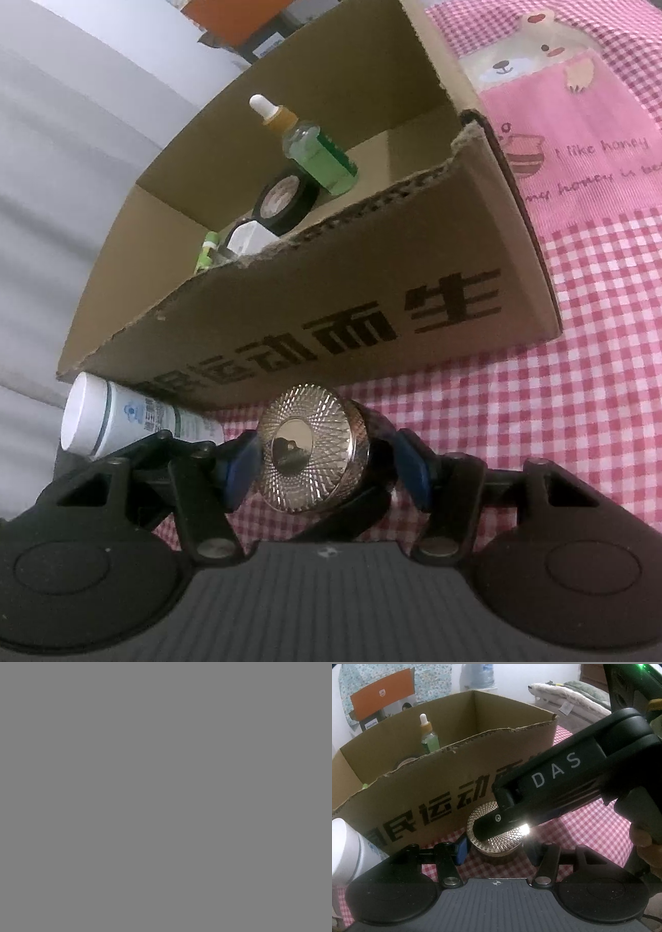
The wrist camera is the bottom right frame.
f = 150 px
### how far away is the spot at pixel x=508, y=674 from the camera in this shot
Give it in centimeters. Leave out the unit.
151

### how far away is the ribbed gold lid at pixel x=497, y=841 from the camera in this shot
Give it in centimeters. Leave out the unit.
12

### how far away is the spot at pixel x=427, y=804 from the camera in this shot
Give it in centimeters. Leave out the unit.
13

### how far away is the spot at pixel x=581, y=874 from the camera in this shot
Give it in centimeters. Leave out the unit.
6

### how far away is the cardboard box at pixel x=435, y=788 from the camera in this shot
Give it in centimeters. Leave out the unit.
12

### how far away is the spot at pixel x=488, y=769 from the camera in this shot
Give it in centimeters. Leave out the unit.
14

